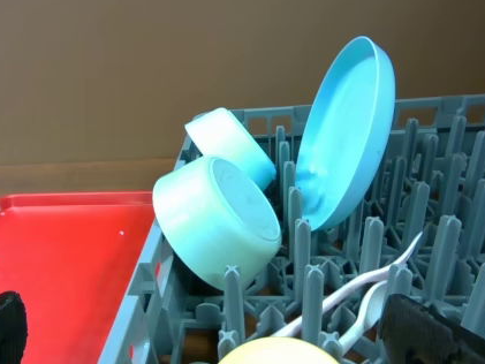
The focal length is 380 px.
Question: how far is the light-blue bowl at (351, 113) in front of gripper along the direction its pointing
Give it in millimeters. No need to be exact. Just the number.
Answer: 302

Question: how far sideways is the light-blue bowl at (351, 113) from the tool tip
Give it in millimeters. No need to be exact. Just the number. Count right as positive.
Answer: 149

